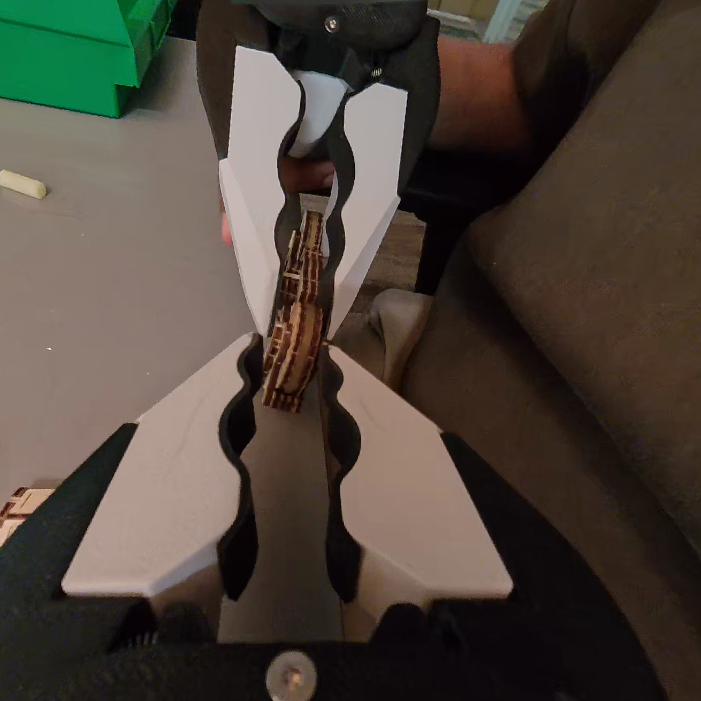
How much further from the lens than the grey table at (8,317) is the cream peg at (20,183)?
Answer:
about 4.9 centimetres
How far are pixel (161,376) and the cream peg at (20,183) from each other?
Answer:
about 15.8 centimetres
camera to pixel (513,266) distance pls
Answer:
about 19.3 centimetres
